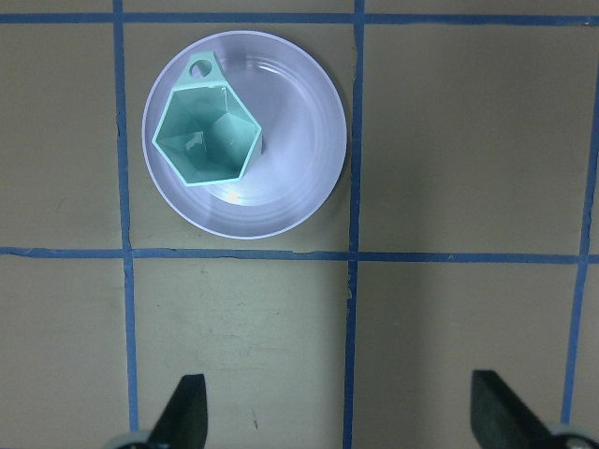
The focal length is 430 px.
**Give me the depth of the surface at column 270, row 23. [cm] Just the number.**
43.3

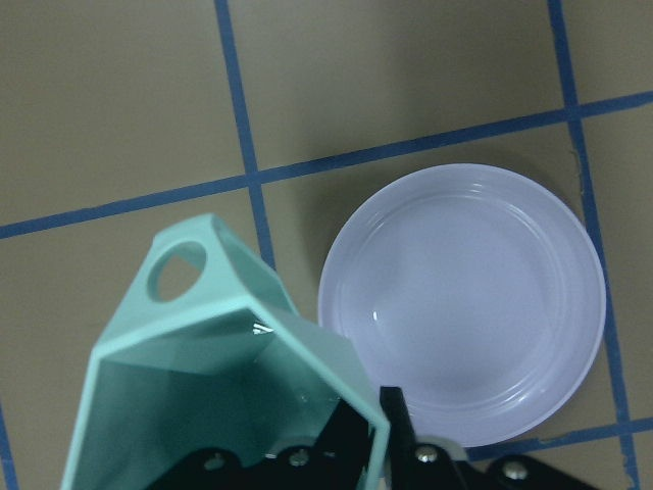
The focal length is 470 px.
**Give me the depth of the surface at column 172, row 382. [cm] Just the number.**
20.3

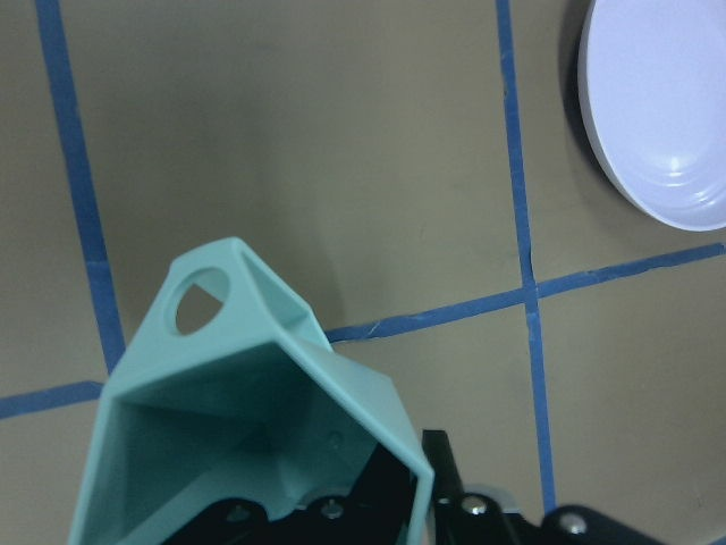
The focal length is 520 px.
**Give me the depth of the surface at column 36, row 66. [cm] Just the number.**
25.5

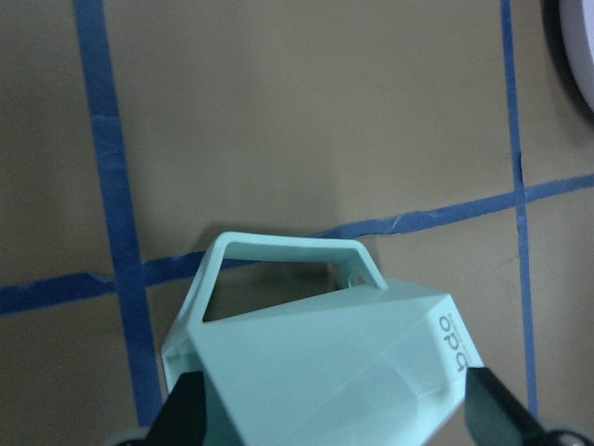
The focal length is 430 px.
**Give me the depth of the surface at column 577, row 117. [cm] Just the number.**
30.7

